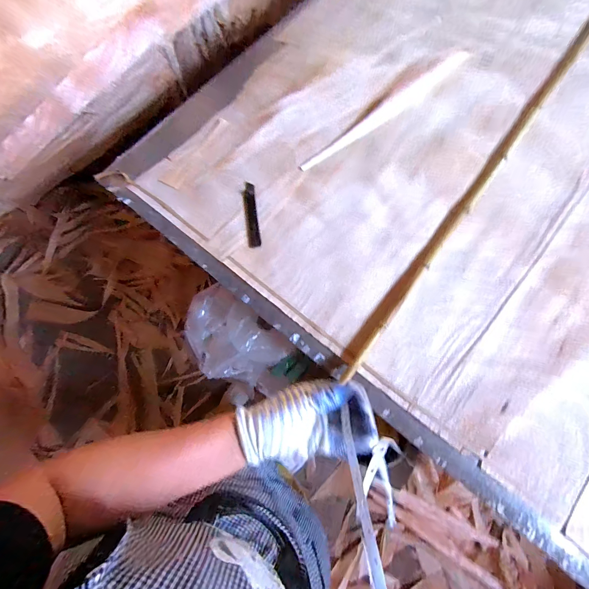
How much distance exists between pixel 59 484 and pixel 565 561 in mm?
669

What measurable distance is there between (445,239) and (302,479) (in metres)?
1.027

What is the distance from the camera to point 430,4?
0.842m

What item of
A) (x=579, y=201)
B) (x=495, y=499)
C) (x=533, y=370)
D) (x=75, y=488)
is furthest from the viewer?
(x=579, y=201)

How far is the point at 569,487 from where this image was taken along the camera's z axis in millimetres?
470

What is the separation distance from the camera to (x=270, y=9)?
1.447 metres

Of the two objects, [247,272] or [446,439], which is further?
[247,272]

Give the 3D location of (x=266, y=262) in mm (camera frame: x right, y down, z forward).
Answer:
(-56, -65, 606)

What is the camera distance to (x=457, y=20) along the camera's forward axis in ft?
2.732

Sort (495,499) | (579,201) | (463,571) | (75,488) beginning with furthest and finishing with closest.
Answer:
(463,571) > (579,201) > (495,499) > (75,488)

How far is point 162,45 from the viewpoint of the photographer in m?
1.270

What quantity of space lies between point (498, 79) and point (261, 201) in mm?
671

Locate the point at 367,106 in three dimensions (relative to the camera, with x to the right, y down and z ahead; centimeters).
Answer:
(17.7, -45.4, 72.6)

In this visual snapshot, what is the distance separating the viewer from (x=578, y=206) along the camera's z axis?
61.9cm

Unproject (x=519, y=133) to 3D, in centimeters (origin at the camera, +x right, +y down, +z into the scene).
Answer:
(51.4, -36.7, 68.4)

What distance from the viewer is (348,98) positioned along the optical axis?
2.431 feet

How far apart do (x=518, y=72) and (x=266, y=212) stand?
75.6 cm

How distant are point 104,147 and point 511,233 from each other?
163.0 centimetres

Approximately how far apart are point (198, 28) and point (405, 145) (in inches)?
49.60

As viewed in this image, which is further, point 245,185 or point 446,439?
point 245,185

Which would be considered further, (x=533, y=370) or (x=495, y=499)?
(x=533, y=370)

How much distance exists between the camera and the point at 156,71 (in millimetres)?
1322

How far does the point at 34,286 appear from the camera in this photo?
128.4 cm
